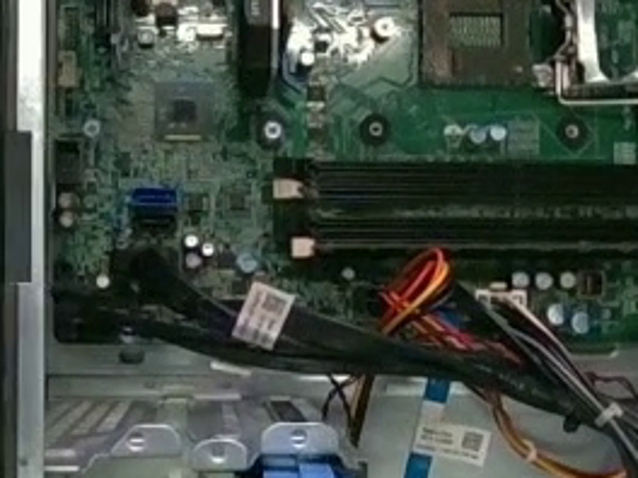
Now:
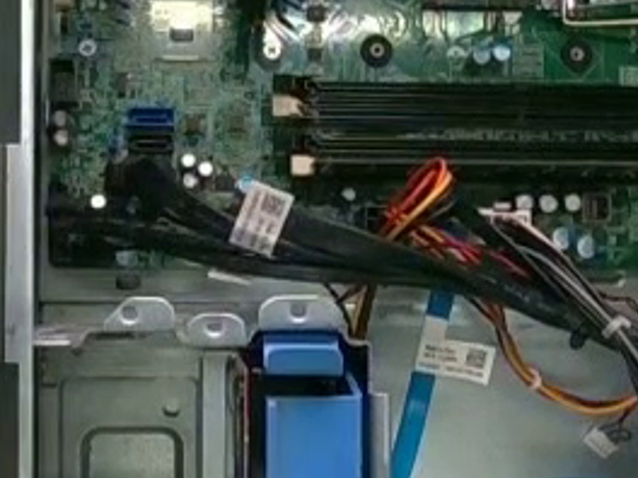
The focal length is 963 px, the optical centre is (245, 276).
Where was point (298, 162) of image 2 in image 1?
[299, 245]
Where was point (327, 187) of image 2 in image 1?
[327, 265]
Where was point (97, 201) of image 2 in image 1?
[102, 281]
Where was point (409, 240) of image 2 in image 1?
[408, 330]
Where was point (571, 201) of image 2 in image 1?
[566, 278]
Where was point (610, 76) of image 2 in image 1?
[604, 152]
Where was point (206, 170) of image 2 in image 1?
[209, 250]
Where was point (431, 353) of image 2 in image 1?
[428, 435]
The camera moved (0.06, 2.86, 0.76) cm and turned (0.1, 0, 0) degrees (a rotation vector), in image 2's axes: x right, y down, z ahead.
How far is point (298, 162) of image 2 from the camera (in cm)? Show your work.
In image 1: (299, 245)
Lens distortion: small
Without the rotation = (299, 245) rotated by (-0.1, 0, 0) degrees = (299, 247)
Shift in y = 247 - 162 = 85 px
Pixels from centre = 247 - 276 = -29 px
Depth = (focal length * move down - pixels from centre * move ahead) / shift = (963 * 2.86 - (-29) * 0.76) / 85 = (2754.18 - (-22.04)) / 85 = 2776.22 / 85 = 32.7 cm
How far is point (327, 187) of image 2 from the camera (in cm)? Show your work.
In image 1: (327, 265)
Lens distortion: small
Without the rotation = (327, 265) rotated by (-0.1, 0, 0) degrees = (327, 267)
Shift in y = 267 - 187 = 80 px
Pixels from centre = 267 - 276 = -9 px
Depth = (focal length * move down - pixels from centre * move ahead) / shift = (963 * 2.86 - (-9) * 0.76) / 80 = (2754.18 - (-6.84)) / 80 = 2761.02 / 80 = 34.5 cm
